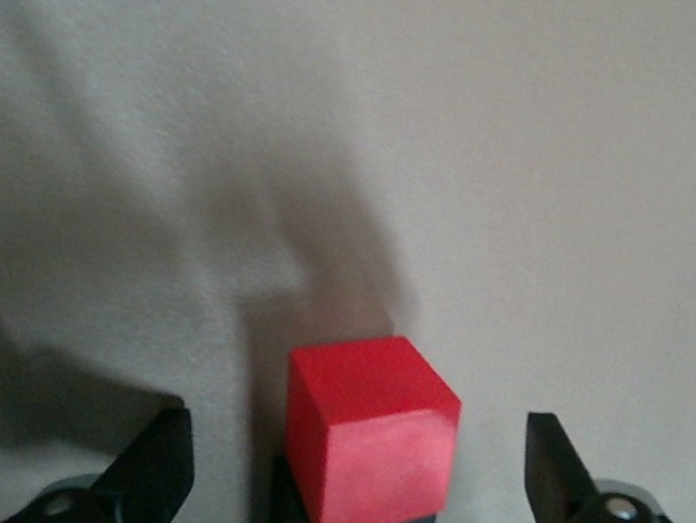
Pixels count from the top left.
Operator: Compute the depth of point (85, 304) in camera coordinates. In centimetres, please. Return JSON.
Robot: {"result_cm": 13.0}
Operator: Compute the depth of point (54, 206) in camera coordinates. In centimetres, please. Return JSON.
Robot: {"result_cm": 12.0}
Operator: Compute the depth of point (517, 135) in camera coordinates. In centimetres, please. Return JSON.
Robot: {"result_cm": 16.2}
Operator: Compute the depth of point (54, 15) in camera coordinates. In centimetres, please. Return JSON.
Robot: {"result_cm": 10.7}
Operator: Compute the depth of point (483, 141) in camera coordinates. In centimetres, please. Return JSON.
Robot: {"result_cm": 15.8}
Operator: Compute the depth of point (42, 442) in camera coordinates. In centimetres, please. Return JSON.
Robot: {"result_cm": 13.7}
